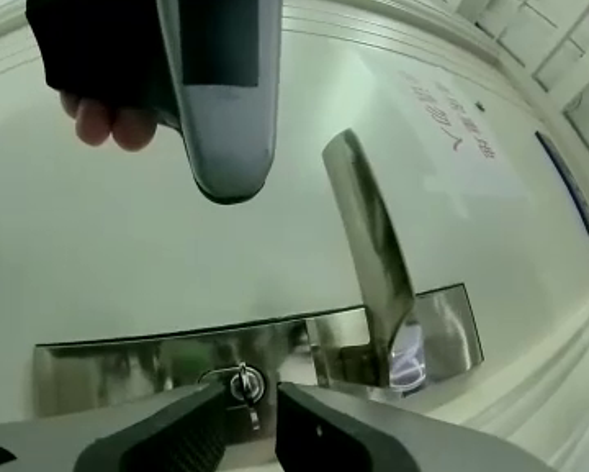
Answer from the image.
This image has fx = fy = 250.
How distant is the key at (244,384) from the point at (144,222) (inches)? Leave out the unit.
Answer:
4.7
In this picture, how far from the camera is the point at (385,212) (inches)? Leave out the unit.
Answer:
4.6
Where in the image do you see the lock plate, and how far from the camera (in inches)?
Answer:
(123,364), 4.0 inches
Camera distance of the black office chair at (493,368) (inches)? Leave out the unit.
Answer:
no black office chair in this image
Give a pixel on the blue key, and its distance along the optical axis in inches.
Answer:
not in the image
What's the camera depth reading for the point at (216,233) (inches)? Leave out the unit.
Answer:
6.1
